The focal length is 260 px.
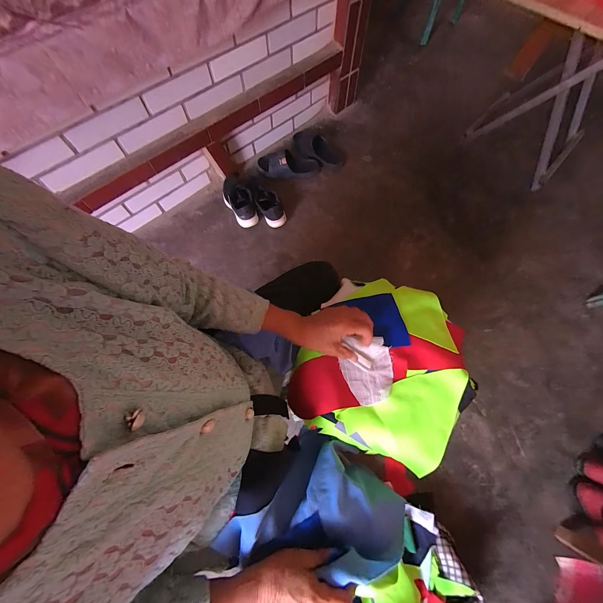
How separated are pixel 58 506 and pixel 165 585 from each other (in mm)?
294

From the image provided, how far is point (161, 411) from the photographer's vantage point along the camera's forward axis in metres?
0.224

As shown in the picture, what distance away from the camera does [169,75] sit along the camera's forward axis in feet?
2.504

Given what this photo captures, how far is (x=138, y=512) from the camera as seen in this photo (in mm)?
195

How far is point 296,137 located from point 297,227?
0.503 metres

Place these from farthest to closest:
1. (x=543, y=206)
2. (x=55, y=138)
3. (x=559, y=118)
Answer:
(x=543, y=206) > (x=559, y=118) > (x=55, y=138)

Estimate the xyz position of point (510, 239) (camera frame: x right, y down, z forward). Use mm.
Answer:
(868, -255, 1080)

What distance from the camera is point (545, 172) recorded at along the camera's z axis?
43.07 inches

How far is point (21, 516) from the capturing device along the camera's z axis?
0.473 ft

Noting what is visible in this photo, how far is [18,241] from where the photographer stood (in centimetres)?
17.0

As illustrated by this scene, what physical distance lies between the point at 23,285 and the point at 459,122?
1.966m

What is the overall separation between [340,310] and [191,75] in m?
0.905

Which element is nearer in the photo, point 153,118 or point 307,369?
point 307,369

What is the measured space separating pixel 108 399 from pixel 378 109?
5.466 ft

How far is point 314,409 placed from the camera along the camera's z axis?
1.507 ft

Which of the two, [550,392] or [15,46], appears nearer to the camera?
[15,46]

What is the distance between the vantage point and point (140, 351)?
8.81 inches

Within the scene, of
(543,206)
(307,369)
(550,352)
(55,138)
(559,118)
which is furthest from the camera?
(543,206)

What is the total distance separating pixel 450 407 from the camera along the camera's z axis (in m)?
0.450

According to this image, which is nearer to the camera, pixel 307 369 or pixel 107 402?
pixel 107 402

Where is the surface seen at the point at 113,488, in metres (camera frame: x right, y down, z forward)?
(-0.128, 0.128, 0.178)

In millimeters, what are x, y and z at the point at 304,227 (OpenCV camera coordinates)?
(10, -304, 1075)

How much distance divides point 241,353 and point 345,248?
2.301 ft
